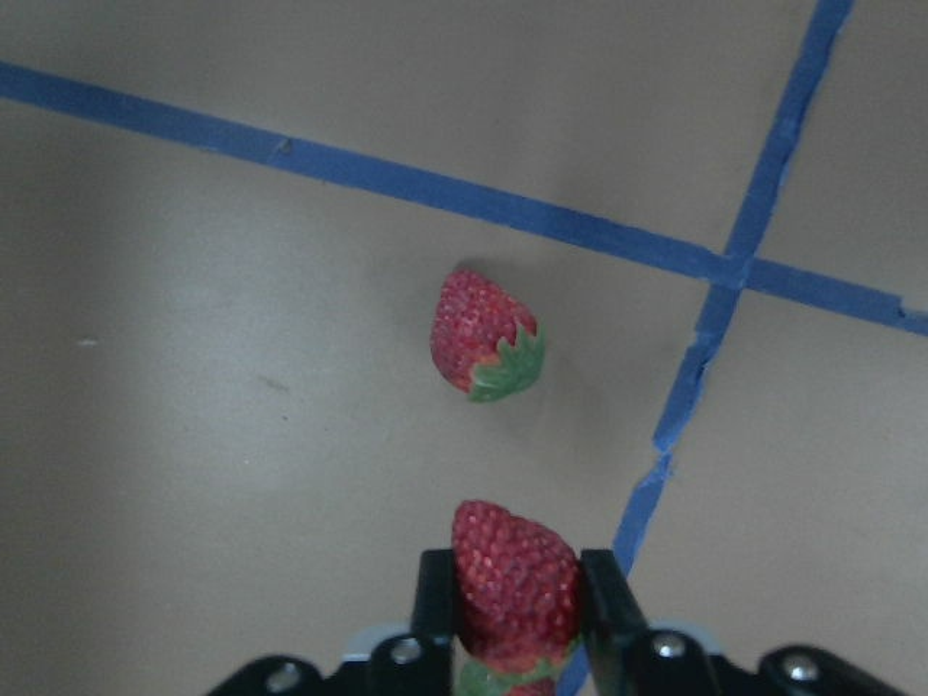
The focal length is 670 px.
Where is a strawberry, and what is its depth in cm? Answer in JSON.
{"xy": [487, 341], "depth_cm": 18.0}
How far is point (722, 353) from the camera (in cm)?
21.0
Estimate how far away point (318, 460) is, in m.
0.22
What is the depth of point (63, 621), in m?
0.24
